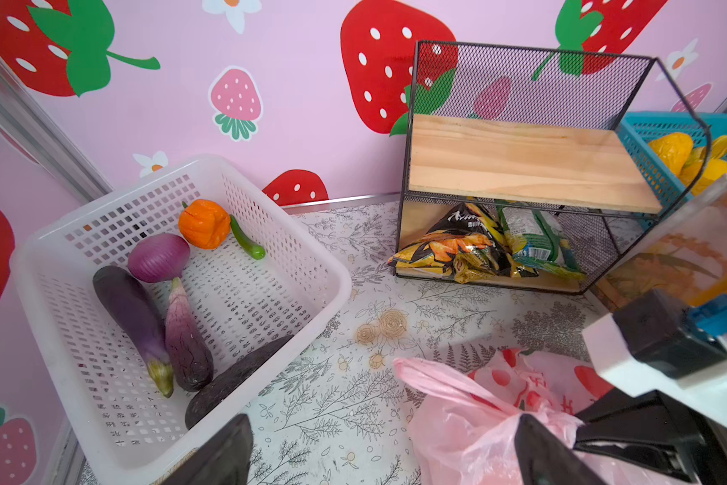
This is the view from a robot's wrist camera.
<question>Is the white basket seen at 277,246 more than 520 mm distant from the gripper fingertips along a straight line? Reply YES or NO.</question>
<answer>NO</answer>
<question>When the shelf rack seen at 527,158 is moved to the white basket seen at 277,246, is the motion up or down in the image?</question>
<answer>down</answer>
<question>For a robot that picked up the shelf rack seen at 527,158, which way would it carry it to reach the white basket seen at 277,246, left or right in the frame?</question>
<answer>left</answer>
